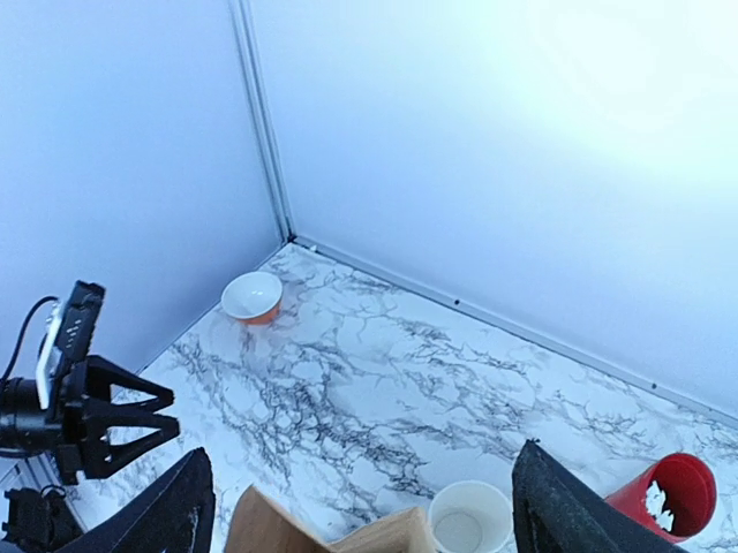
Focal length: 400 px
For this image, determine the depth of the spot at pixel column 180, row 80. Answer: around 589 mm
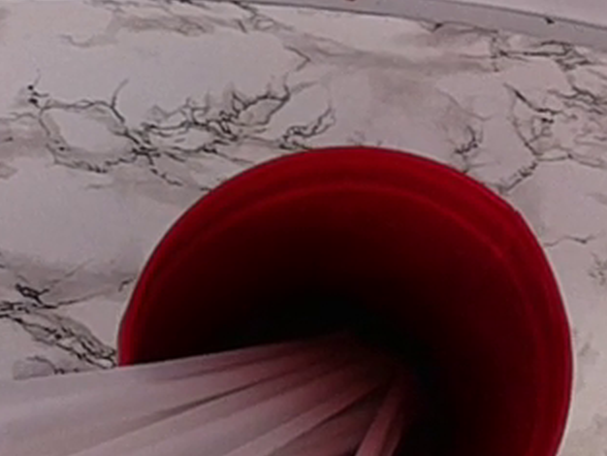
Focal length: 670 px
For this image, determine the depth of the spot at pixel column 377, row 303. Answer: around 231 mm
